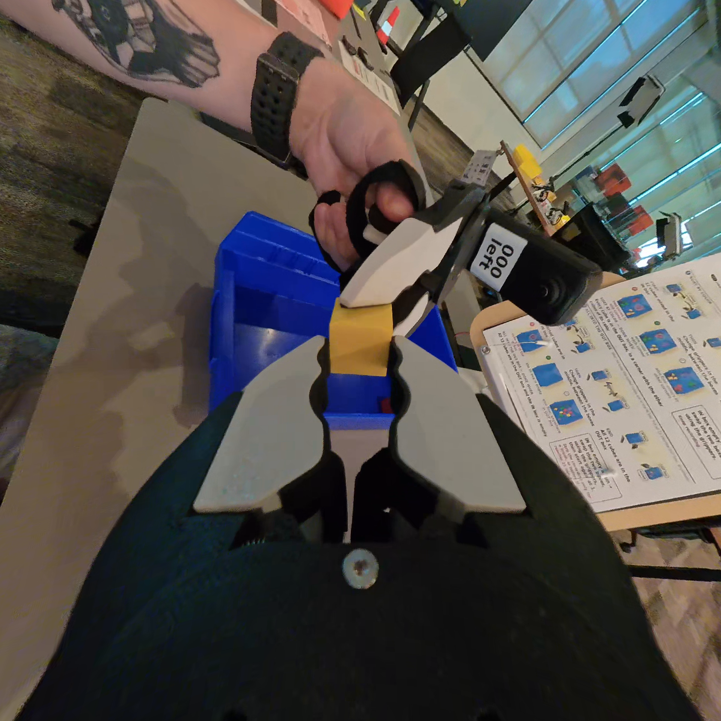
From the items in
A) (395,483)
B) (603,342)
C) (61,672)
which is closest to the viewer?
(61,672)

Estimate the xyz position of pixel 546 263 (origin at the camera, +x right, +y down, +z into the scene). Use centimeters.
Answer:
(11.9, -6.2, 19.2)

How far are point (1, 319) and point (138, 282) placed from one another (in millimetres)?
838

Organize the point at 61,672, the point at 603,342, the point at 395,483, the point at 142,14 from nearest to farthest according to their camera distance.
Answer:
the point at 61,672 < the point at 395,483 < the point at 142,14 < the point at 603,342

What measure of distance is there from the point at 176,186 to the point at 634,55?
22.941 ft

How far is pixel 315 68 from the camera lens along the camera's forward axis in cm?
19.4

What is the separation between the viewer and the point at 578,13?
3.85m

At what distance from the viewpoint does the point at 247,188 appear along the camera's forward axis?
46.7 centimetres

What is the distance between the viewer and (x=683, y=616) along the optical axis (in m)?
2.46

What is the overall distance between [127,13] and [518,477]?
1.020 feet

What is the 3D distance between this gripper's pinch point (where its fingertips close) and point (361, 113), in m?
0.14

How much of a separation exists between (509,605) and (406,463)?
0.103 ft

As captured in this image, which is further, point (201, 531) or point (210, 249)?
point (210, 249)

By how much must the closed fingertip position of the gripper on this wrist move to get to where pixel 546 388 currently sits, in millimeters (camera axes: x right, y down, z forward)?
(272, 50, 298)

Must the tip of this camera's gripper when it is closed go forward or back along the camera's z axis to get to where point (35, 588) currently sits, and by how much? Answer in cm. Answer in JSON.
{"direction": "forward", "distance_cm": 4.9}

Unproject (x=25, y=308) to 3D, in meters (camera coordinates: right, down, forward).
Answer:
(-0.907, -0.140, 0.819)

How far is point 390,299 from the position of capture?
0.438ft

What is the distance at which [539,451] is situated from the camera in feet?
0.25

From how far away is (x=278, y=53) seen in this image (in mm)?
192

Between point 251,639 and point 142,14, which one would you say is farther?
point 142,14

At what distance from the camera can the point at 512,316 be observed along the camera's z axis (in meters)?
0.49

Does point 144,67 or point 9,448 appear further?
point 9,448

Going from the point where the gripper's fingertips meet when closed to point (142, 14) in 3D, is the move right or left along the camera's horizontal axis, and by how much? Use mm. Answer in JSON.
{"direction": "left", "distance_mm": 130}

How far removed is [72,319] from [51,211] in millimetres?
1080

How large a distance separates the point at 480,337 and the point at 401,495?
467 mm

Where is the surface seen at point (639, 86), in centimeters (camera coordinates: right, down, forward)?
(243.5, -238.9, 264.2)

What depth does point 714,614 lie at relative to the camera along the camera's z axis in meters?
2.90
